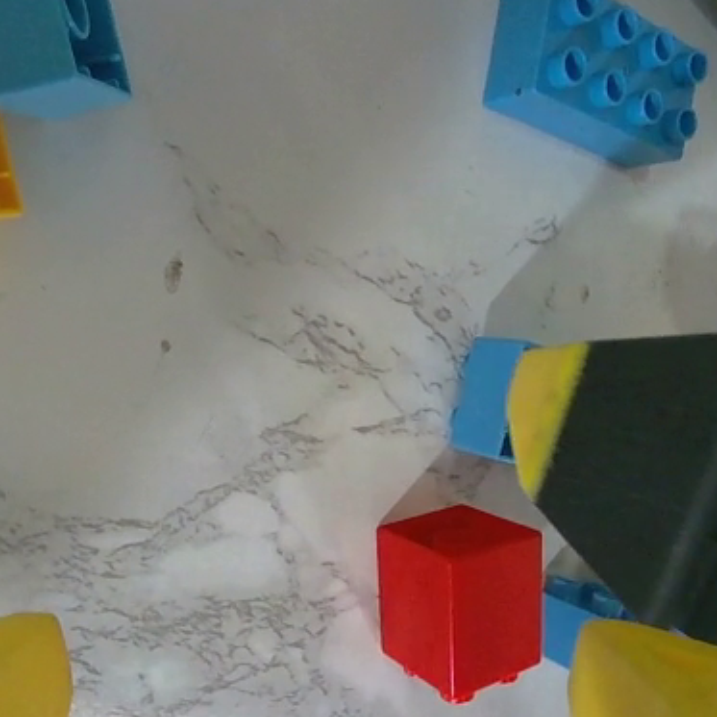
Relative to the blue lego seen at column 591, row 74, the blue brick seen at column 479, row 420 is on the left in the image.
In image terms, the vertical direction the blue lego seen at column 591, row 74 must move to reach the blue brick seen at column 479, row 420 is down.
